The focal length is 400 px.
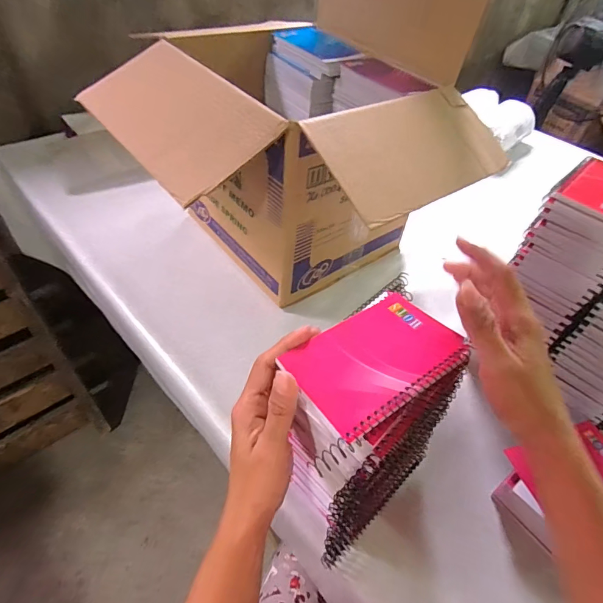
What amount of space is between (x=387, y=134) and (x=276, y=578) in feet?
1.98

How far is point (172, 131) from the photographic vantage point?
1.485ft

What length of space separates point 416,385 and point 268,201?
326 mm

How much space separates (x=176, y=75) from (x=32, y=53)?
659 mm

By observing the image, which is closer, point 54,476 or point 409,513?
point 409,513

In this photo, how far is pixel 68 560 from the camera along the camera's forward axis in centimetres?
108.0

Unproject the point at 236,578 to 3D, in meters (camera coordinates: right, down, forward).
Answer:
(-0.045, 0.196, 0.292)

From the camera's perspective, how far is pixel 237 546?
0.935 ft

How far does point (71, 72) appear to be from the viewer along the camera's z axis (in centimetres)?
96.6

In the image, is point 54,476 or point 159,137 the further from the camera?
point 54,476

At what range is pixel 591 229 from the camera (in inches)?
15.09

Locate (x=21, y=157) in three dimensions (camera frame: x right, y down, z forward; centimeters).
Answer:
(-54.4, -28.3, 81.8)

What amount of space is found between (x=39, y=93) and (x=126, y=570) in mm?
1171

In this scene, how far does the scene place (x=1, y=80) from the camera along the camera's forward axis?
35.21 inches

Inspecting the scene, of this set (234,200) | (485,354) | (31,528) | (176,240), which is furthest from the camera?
(31,528)

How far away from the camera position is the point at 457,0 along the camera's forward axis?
0.51 m

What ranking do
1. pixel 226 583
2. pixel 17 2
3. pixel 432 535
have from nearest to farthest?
pixel 226 583 → pixel 432 535 → pixel 17 2

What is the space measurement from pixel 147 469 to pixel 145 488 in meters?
0.05

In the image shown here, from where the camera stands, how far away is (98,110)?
51.0 centimetres

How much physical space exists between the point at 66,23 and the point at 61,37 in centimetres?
3.1

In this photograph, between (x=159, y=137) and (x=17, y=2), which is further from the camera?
(x=17, y=2)

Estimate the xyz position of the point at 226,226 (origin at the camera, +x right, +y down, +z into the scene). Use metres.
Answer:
(-0.117, -0.120, 0.647)

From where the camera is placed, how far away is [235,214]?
0.60 m
